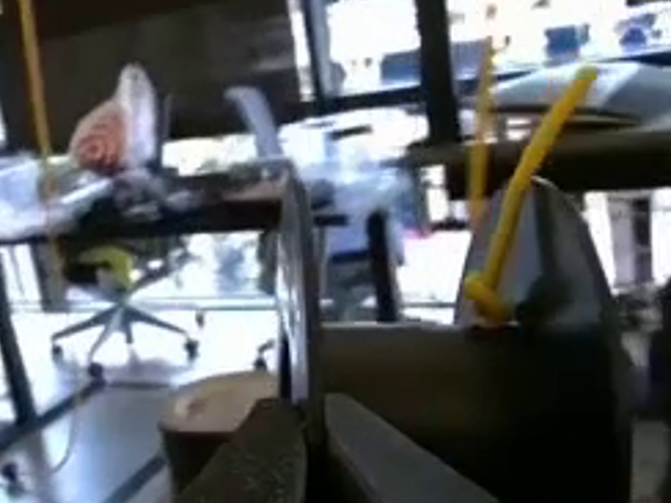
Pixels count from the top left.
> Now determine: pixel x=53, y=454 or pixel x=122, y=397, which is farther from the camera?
Farther: pixel x=122, y=397
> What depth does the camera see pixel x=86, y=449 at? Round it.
Looks like 3.1 metres.
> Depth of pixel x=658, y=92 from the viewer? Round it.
It's about 1.3 metres away.
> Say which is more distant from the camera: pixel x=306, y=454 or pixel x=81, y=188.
The more distant is pixel x=81, y=188.
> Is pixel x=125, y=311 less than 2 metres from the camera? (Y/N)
N.
